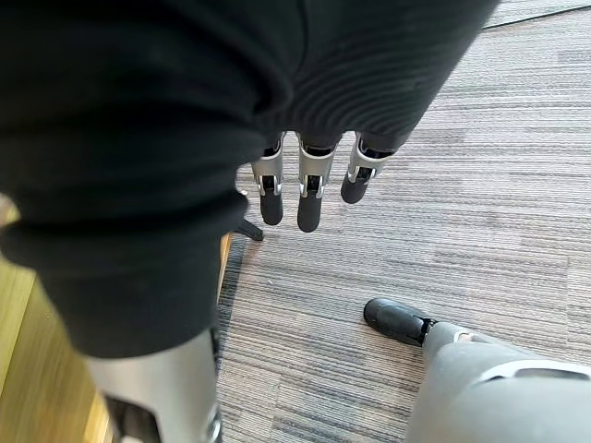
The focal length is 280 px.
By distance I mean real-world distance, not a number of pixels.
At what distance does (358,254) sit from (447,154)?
0.268 metres

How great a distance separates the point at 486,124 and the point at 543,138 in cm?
9.9

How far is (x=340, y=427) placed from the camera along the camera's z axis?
0.510m

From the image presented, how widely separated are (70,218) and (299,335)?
1.872ft

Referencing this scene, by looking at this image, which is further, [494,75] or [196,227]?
[494,75]

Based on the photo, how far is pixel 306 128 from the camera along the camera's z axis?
0.081 m

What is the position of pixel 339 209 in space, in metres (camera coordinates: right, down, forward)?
(0.110, -0.052, 0.608)

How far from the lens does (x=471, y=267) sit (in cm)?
50.4

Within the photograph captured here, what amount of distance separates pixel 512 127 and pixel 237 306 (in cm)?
66.6

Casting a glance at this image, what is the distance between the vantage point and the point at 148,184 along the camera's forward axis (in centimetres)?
4.6

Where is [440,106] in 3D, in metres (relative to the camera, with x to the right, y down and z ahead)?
(0.321, -0.267, 0.591)

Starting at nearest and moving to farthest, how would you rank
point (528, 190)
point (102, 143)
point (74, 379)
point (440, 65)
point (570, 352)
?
point (102, 143) < point (440, 65) < point (74, 379) < point (570, 352) < point (528, 190)

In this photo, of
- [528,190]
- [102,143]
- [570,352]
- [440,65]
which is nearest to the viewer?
[102,143]

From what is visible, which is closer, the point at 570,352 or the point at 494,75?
the point at 570,352

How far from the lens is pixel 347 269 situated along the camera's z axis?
57.2 cm

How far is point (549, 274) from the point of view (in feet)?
1.529

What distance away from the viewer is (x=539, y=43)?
0.552 meters

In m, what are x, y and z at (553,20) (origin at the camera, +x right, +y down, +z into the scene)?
(0.545, -0.438, 0.553)

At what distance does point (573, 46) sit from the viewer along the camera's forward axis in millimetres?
529

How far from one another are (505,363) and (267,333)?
49.6cm

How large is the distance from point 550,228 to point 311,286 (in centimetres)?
43.6

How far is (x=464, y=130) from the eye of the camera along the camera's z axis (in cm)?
56.3

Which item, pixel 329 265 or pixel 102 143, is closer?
pixel 102 143
